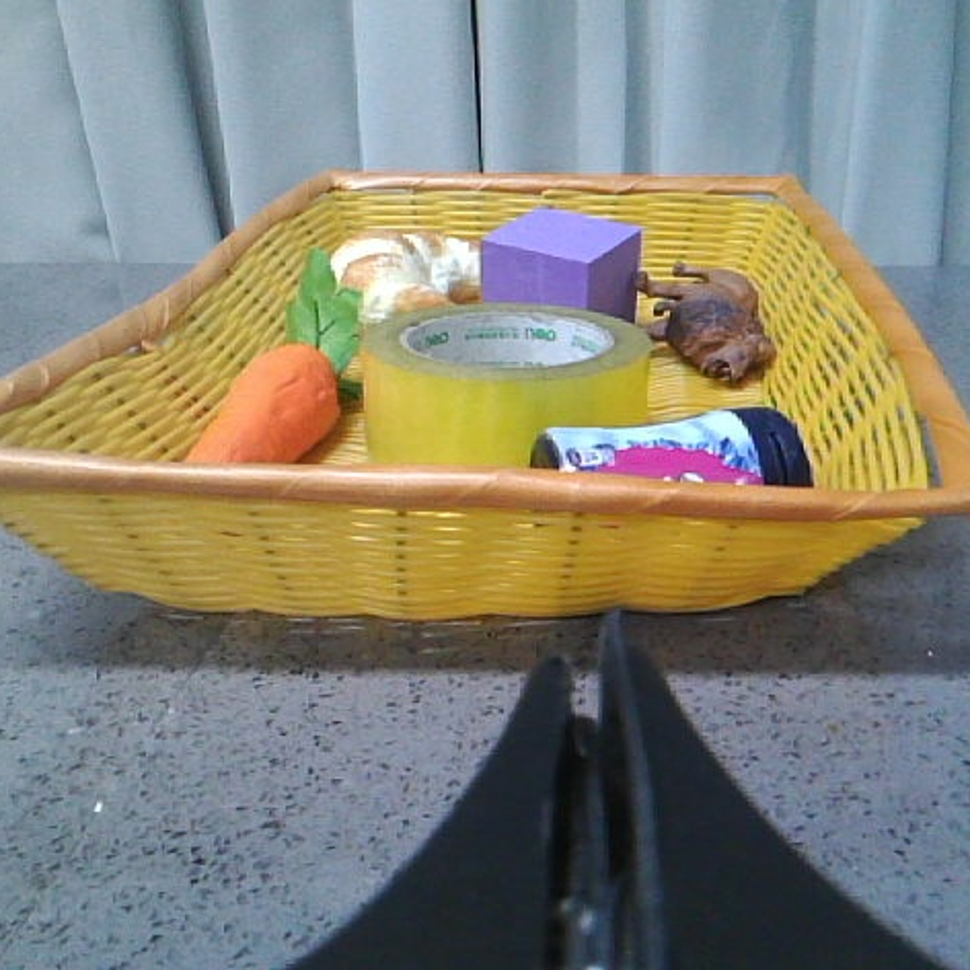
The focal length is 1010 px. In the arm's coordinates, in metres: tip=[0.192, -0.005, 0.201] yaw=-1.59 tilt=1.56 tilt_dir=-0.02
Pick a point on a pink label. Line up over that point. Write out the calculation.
Pink label: at (677, 459)
Going straight down, the gripper lands: below the image
Offset right in the image ≈ 0.025 m
Offset up in the image ≈ 0.178 m
Image right, in the arm's axes = (cos(yaw), sin(yaw)) = (cos(-1.59), sin(-1.59)) = (-0.019, -1.000)
Image up, in the arm's axes = (-sin(yaw), cos(yaw)) = (1.000, -0.019)
Move = offset right × image right + offset up × image up = 0.025 × (-0.019, -1.000) + 0.178 × (1.000, -0.019) = (0.178, -0.028) m
Goal = tip + move = (0.192, -0.005) + (0.178, -0.028) = (0.370, -0.033) m
Length of the move = √(0.178² + (-0.028)²) = 0.180 m
Lined up already (within 0.02 m)? 0.180 ≥ 0.02, so no
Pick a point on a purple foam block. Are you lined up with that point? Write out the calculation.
Purple foam block: at (560, 262)
Going straight down, the gripper lands: below the image
Offset right in the image ≈ -0.012 m
Offset up in the image ≈ 0.368 m
Image right, in the arm's axes = (cos(yaw), sin(yaw)) = (cos(-1.59), sin(-1.59)) = (-0.019, -1.000)
Image up, in the arm's axes = (-sin(yaw), cos(yaw)) = (1.000, -0.019)
Move = offset right × image right + offset up × image up = -0.012 × (-0.019, -1.000) + 0.368 × (1.000, -0.019) = (0.368, 0.005) m
Goal = tip + move = (0.192, -0.005) + (0.368, 0.005) = (0.560, 0.000) m
Length of the move = √(0.368² + 0.005²) = 0.368 m
Lined up (within 0.02 m)? 0.368 ≥ 0.02, so no
